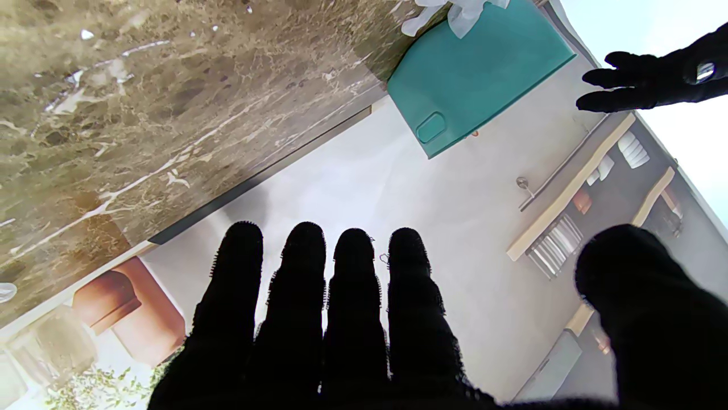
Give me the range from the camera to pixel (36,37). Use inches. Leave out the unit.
4.8

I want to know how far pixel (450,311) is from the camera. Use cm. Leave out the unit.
61.1

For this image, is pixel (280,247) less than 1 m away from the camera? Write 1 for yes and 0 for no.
1

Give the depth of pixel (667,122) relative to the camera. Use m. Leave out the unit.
0.876

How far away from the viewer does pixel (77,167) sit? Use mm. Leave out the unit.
207

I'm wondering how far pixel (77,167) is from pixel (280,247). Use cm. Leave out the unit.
38.3

